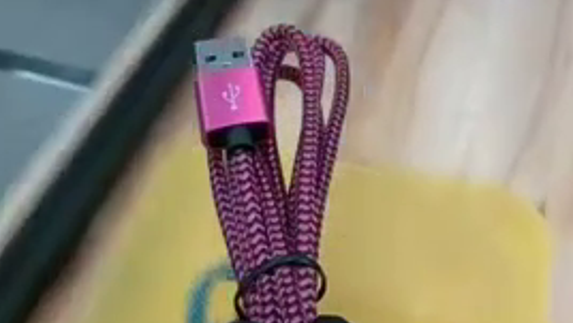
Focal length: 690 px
i need the depth for the surface at <571, 229>
Answer: 302 millimeters
Compared with the surface at <501, 172>, is the pink-shelled USB plug located at <227, 95> farther from the camera? Yes or no?
Answer: no
Distance of the surface at <392, 108> from camera < 100 millimeters? Yes or no?
Answer: no
